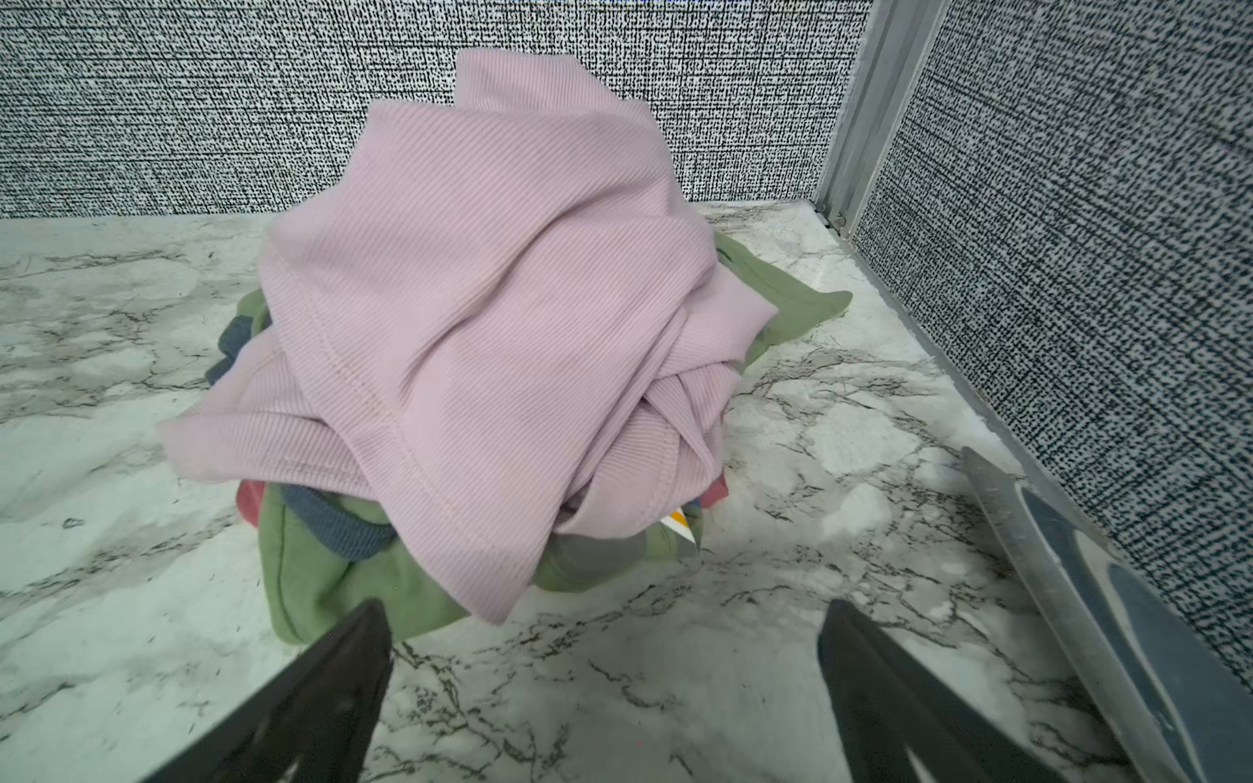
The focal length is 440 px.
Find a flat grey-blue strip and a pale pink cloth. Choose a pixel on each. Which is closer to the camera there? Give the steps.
Flat grey-blue strip: pixel (1111, 611), depth ≈ 15.5 cm
Pale pink cloth: pixel (487, 285), depth ≈ 13.2 cm
Comparison: 13.2 < 15.5
Answer: pale pink cloth
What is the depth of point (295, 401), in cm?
14.9
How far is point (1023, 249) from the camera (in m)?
0.285
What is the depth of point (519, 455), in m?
0.131
